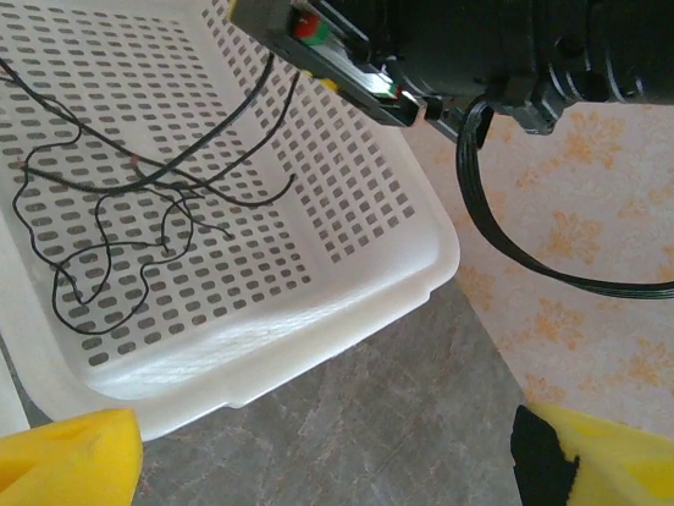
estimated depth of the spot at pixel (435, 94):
15.1 cm
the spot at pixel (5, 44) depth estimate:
29.7 cm
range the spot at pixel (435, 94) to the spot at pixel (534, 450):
10.7 cm
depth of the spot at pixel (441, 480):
36.6 cm
